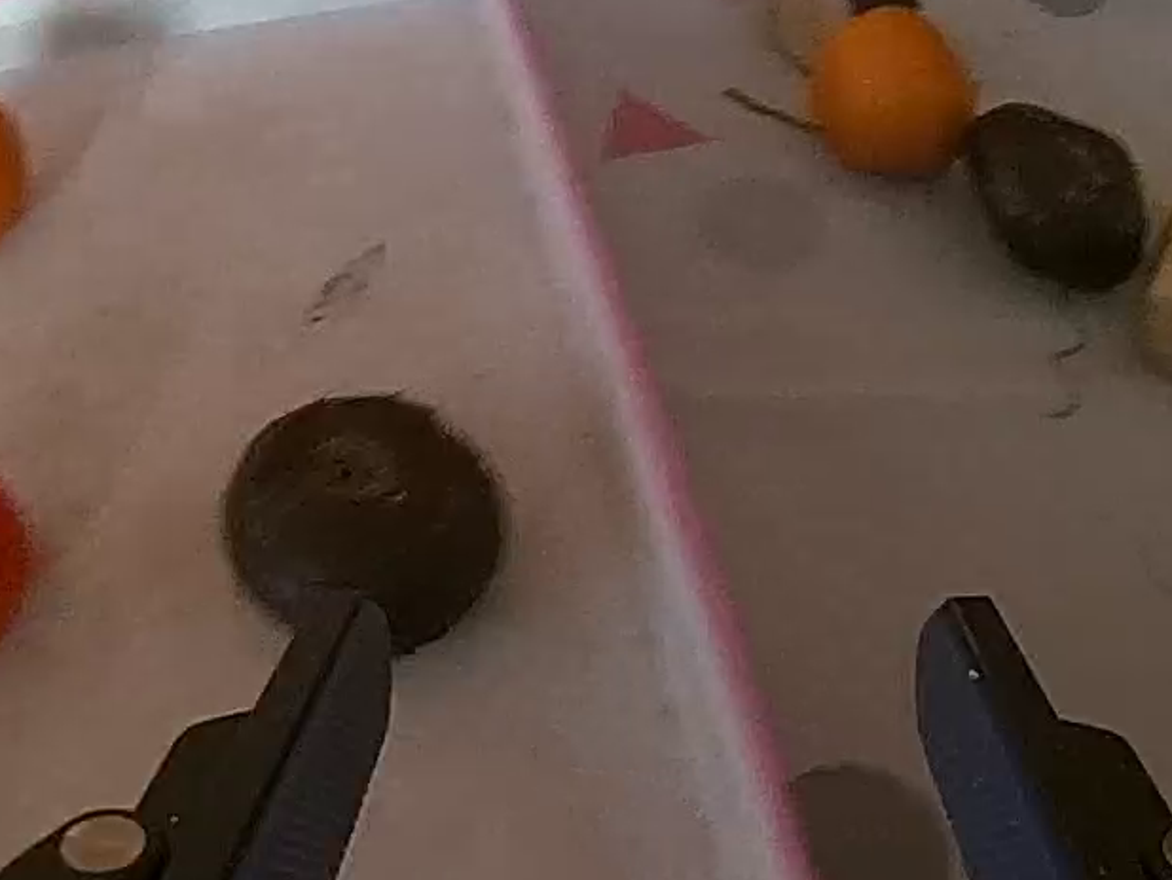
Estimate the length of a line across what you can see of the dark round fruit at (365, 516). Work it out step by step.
Real size: about 4.3 cm
Opposite edges: (229, 482), (503, 551)
Apparent size = sqrt((503 - 229)^2 + (551 - 482)^2) = 283 px
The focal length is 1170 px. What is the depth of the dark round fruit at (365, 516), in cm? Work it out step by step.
Distance = focal length * real size / apparent size = 1170 * 4.3 / 283 = 17.8 cm
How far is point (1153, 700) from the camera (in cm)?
17.7
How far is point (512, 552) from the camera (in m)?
0.188
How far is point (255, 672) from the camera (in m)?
0.170
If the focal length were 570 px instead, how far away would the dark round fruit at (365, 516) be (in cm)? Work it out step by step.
Distance = focal length * real size / apparent size = 570 * 4.3 / 283 = 8.7 cm
